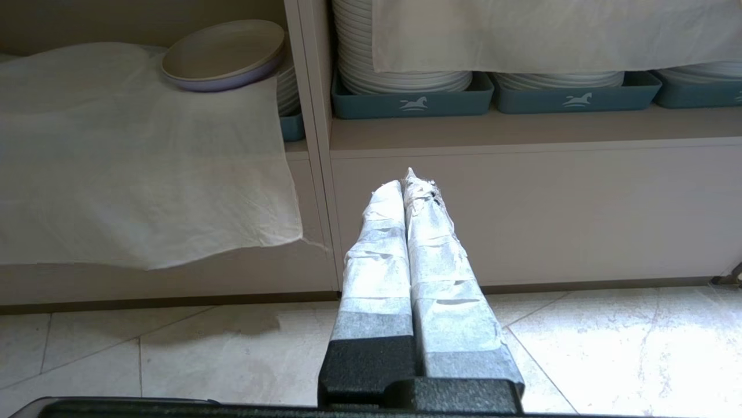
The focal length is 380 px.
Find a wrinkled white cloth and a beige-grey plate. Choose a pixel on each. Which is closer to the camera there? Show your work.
Wrinkled white cloth: pixel (133, 168), depth ≈ 54.5 cm
Beige-grey plate: pixel (222, 53), depth ≈ 60.4 cm
Compare the depths: 54.5 < 60.4
Closer to the camera: wrinkled white cloth
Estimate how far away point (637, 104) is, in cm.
59.3
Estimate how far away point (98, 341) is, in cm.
77.7
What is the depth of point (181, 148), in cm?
53.8
